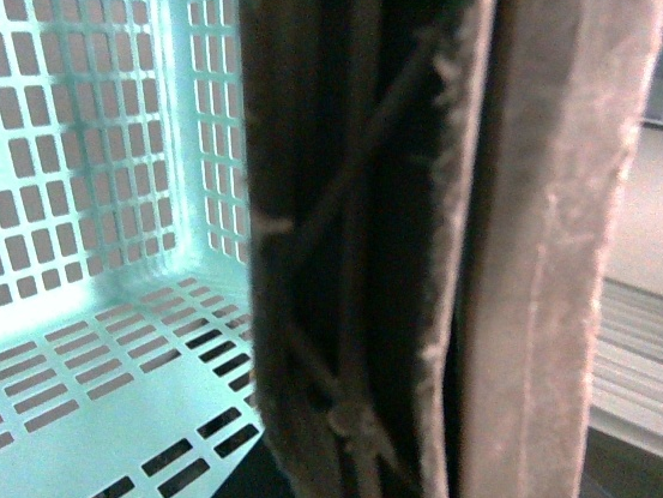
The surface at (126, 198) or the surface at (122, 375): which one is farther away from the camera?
The surface at (126, 198).
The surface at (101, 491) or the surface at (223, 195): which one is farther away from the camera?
The surface at (223, 195).
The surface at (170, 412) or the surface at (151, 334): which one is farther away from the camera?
The surface at (151, 334).
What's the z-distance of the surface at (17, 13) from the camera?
Roughly 248 millimeters.
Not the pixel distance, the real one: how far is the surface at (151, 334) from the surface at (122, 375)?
Roughly 34 millimeters.
